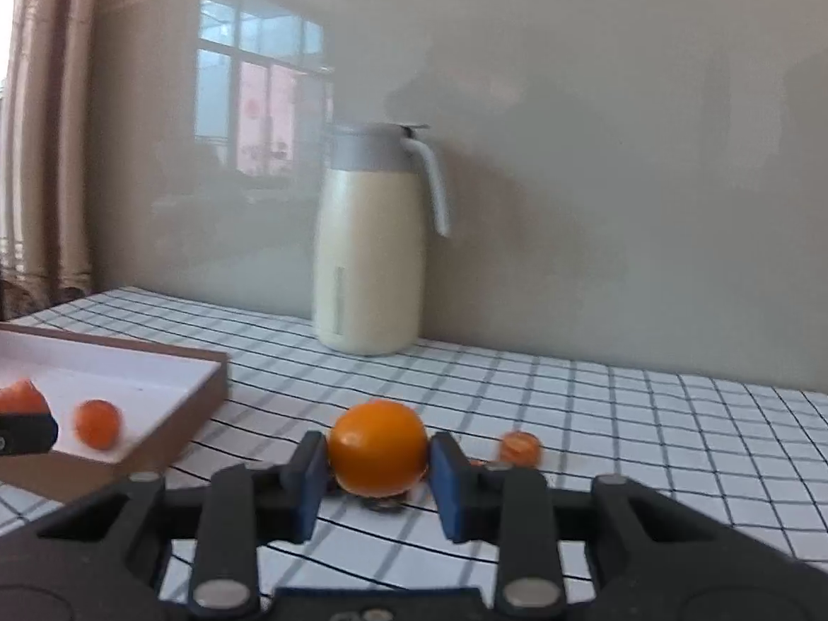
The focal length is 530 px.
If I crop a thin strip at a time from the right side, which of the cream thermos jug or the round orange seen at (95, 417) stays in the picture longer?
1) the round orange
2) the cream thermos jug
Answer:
1
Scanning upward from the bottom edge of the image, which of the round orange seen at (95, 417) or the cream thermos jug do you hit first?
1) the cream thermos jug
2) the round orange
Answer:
2
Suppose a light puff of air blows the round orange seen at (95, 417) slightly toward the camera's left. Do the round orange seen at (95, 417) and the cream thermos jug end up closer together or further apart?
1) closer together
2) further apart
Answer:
2
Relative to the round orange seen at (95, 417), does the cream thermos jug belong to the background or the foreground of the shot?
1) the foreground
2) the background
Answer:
2
